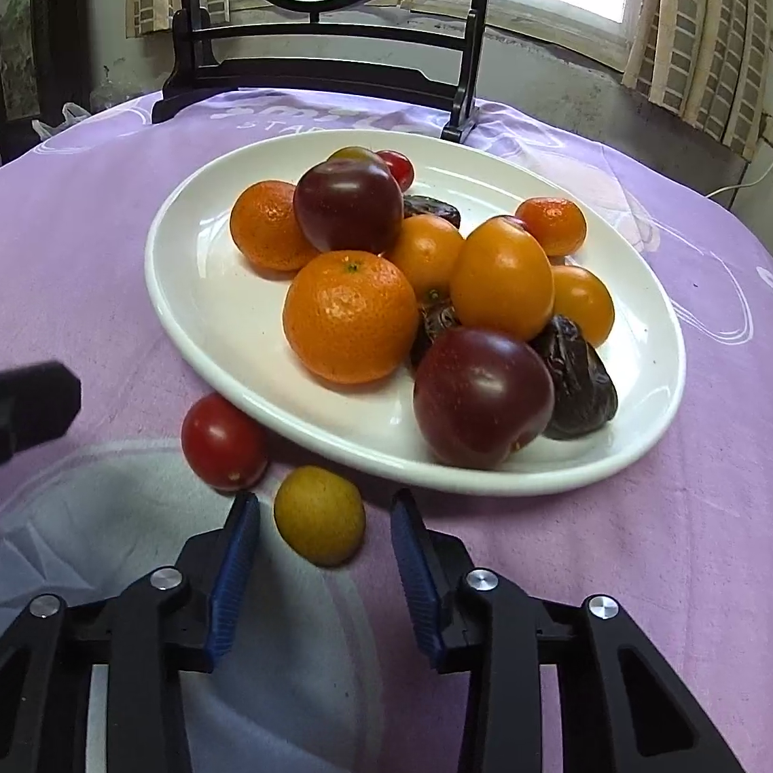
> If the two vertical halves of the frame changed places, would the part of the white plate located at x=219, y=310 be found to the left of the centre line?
No
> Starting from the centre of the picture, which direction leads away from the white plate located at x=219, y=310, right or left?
Right
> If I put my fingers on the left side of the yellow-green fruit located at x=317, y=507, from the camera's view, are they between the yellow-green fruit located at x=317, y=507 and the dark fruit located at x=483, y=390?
No
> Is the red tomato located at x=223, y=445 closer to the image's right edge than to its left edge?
No
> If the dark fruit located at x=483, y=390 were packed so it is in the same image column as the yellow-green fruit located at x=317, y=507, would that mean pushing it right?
No
